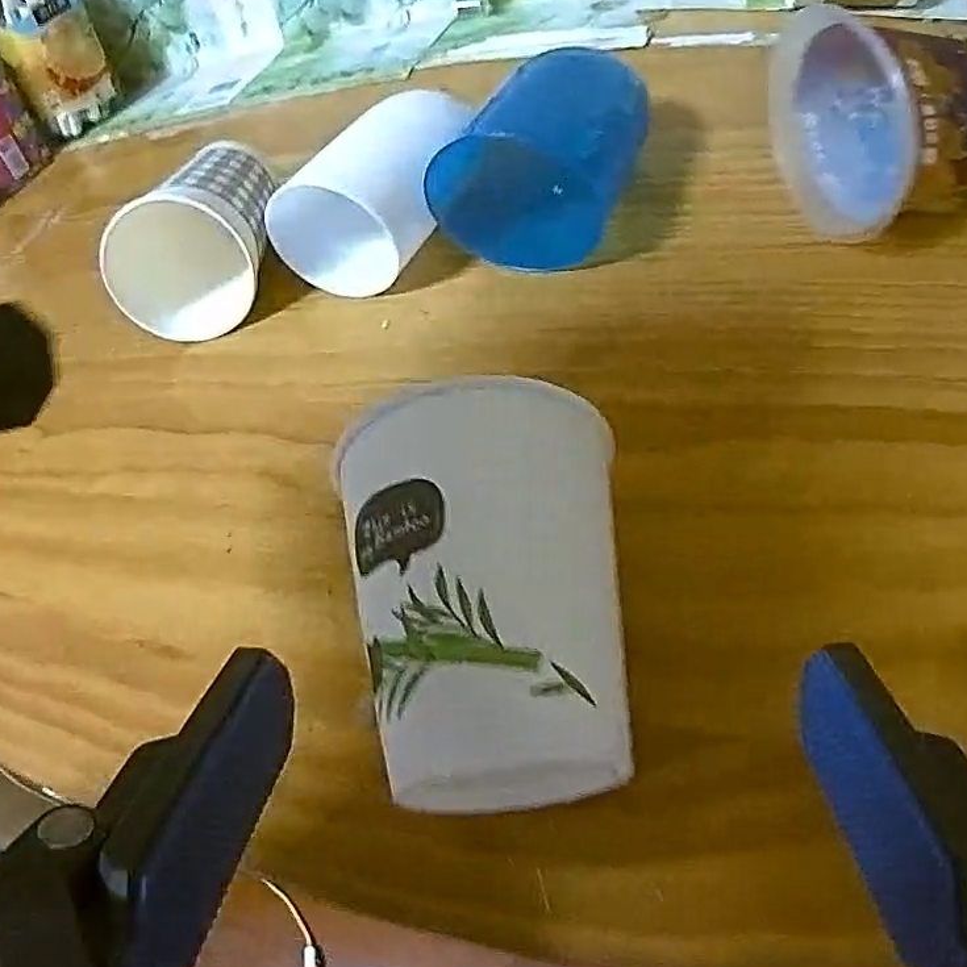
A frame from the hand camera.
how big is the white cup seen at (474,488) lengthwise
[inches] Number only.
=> 3.5
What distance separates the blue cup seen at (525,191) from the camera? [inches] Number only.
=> 11.5
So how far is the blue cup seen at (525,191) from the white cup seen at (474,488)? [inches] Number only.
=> 6.6
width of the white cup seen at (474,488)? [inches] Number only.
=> 2.1
